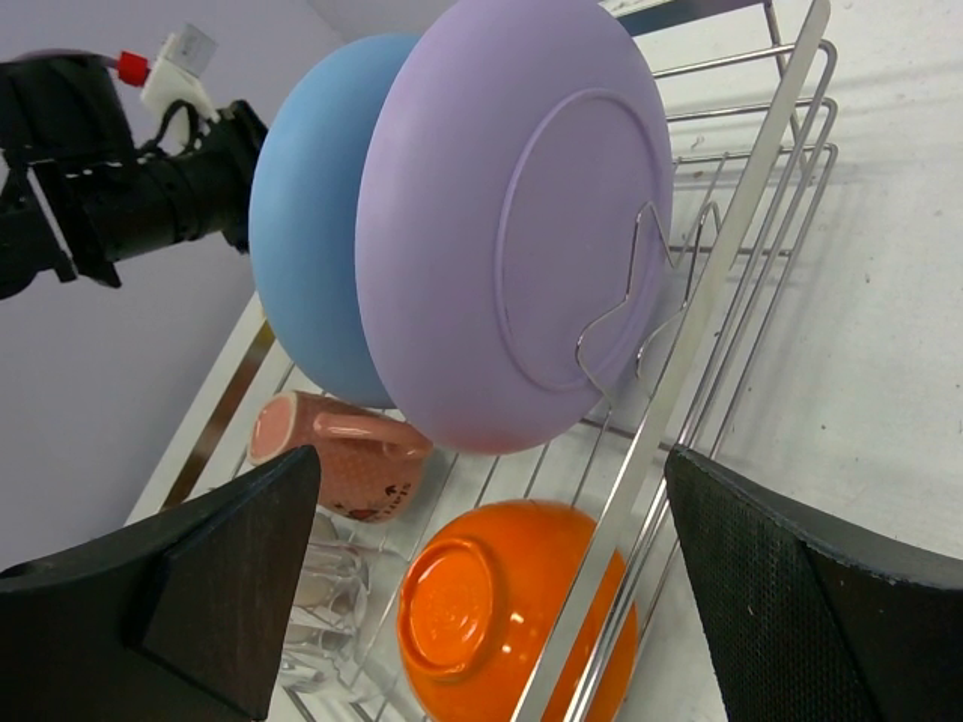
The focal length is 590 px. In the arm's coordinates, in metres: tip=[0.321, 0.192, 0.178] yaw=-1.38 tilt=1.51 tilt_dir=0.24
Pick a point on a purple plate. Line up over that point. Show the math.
Purple plate: pixel (519, 154)
Where the gripper would land: (604, 510)
Offset right in the image: about 0.017 m, ignoring height (the point only appears left of the landing spot because of the viewpoint)
Offset up in the image: about 0.100 m
Image right, in the arm's axes = (cos(yaw), sin(yaw)) = (cos(-1.38), sin(-1.38)) = (0.190, -0.982)
Image up, in the arm's axes = (-sin(yaw), cos(yaw)) = (0.982, 0.190)
Move = offset right * image right + offset up * image up = 0.017 * (0.190, -0.982) + 0.100 * (0.982, 0.190) = (0.101, 0.002) m
New position = tip + move = (0.321, 0.192) + (0.101, 0.002) = (0.422, 0.194) m
Distance to move = sqrt(0.101^2 + 0.002^2) = 0.101 m
Lined up before moving (within 0.02 m)? 0.101 >= 0.02, so no
